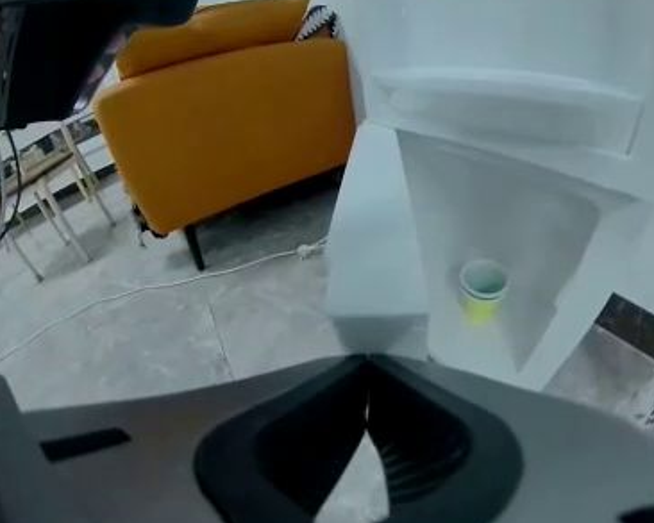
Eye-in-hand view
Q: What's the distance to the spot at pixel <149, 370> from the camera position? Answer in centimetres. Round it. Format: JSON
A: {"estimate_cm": 55}
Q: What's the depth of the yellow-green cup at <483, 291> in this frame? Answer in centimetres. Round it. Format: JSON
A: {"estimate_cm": 37}
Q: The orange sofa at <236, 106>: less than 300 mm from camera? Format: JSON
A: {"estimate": false}
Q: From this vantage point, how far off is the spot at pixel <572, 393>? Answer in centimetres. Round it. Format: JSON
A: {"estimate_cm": 33}
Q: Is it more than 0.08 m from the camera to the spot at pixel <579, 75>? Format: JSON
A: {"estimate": true}
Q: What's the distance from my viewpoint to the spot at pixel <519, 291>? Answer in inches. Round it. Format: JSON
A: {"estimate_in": 14}
